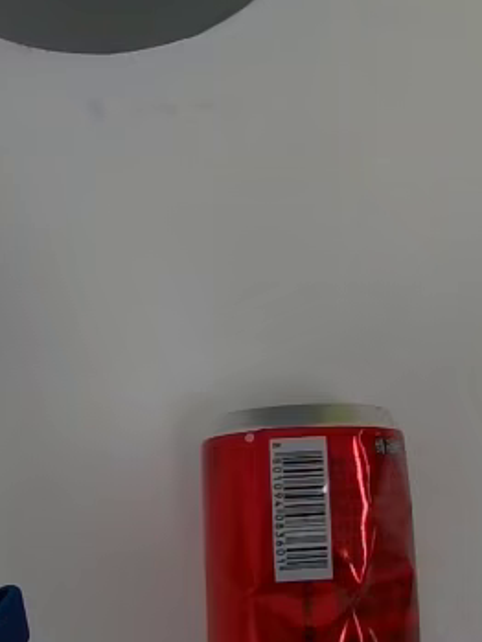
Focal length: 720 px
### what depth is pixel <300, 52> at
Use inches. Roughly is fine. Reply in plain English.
Relative to the camera, pixel <300, 52> sits at a depth of 10 inches.

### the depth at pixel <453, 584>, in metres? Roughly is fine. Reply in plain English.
Seen from the camera, pixel <453, 584> lies at a depth of 0.20 metres.

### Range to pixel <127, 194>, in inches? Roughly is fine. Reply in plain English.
From the viewpoint of this photo, pixel <127, 194> is 9 inches away.

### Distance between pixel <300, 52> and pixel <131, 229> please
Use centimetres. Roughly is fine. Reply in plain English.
The distance from pixel <300, 52> to pixel <131, 229> is 9 centimetres.

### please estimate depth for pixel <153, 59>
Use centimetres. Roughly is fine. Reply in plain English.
Looking through the camera, pixel <153, 59> is about 25 centimetres away.

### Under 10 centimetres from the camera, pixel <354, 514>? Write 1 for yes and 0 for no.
0

